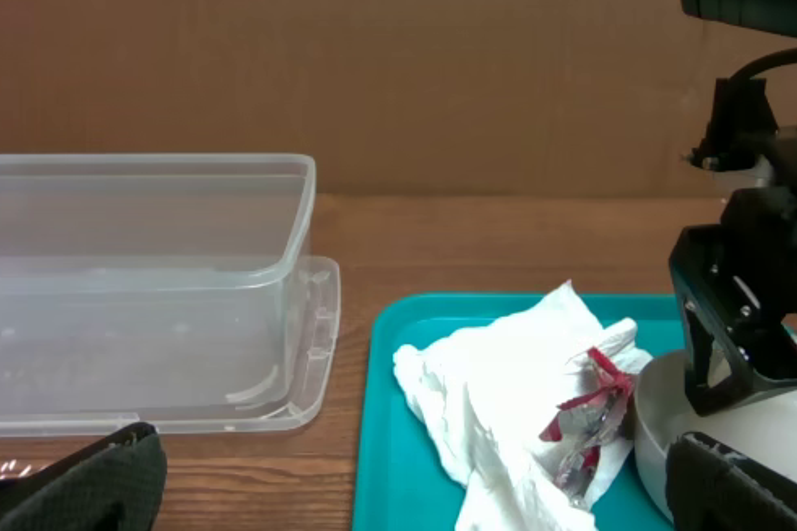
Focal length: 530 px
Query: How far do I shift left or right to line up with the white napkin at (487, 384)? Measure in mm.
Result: Right by 40 millimeters.
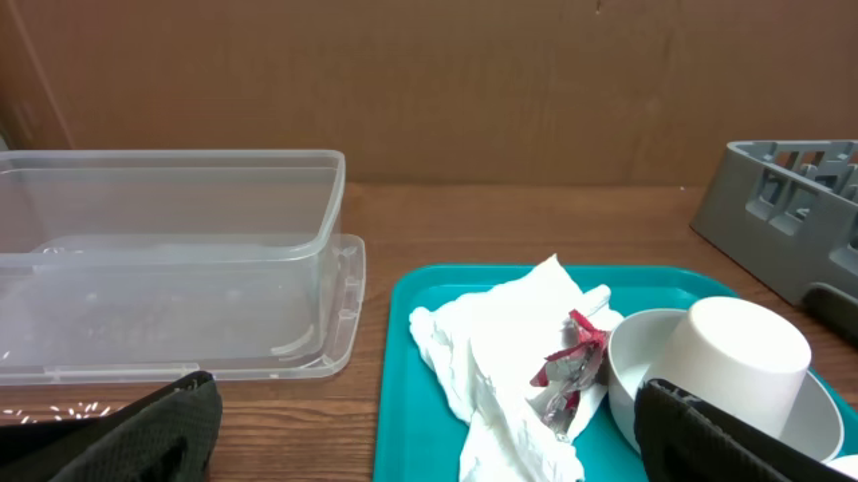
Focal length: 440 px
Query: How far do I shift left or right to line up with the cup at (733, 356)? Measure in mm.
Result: Right by 151 millimeters.
